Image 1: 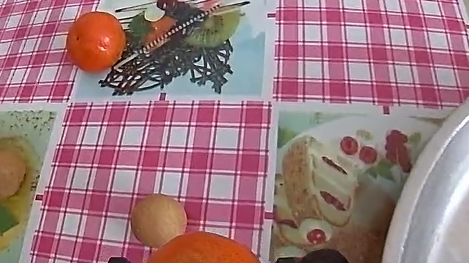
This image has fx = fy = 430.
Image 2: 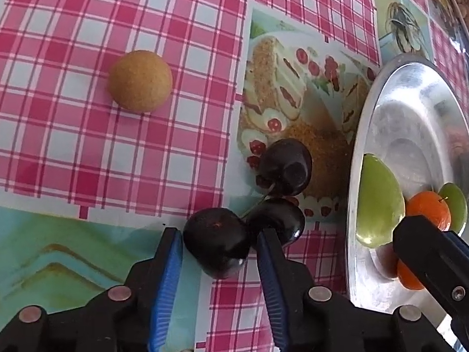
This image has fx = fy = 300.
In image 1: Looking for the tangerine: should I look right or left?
Left.
